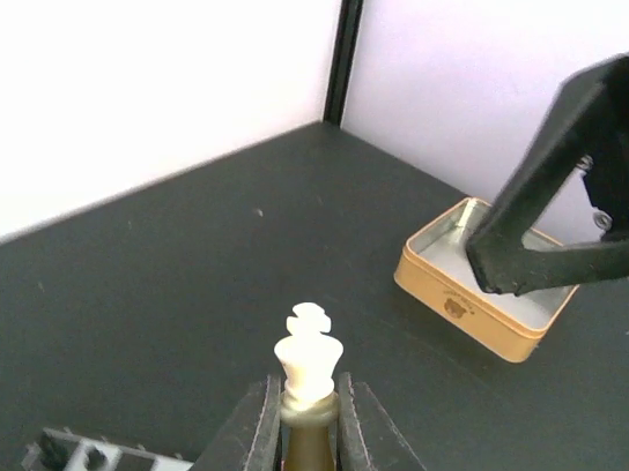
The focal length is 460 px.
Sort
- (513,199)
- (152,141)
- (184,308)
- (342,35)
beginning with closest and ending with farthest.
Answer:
1. (513,199)
2. (184,308)
3. (152,141)
4. (342,35)

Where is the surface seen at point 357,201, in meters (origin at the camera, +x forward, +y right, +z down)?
(0.718, 0.068, -0.053)

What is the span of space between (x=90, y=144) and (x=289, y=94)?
384 millimetres

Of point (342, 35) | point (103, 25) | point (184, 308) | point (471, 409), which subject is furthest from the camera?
point (342, 35)

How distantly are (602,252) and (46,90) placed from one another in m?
0.586

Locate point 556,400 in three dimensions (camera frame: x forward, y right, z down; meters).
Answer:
(0.475, 0.257, 0.175)

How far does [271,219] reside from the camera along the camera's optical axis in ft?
2.139

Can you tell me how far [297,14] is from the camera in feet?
2.519

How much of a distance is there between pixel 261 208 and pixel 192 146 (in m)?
0.173

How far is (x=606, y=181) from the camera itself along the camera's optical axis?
0.470 feet

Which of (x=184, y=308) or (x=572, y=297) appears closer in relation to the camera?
(x=184, y=308)

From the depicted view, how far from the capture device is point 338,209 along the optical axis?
0.694 meters

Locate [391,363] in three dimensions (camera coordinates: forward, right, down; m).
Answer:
(0.484, 0.082, 0.137)

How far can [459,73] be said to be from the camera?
2.498ft

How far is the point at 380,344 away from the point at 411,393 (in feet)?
0.208

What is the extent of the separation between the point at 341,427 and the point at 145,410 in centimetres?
38.6

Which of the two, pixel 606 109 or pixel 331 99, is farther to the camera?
pixel 331 99

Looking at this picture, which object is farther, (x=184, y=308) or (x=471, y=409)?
(x=184, y=308)

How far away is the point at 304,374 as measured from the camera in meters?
0.081

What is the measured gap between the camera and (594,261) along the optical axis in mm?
128

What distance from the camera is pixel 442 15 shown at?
744 mm

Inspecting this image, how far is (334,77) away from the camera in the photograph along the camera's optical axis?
918 mm

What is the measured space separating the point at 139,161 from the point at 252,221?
197mm
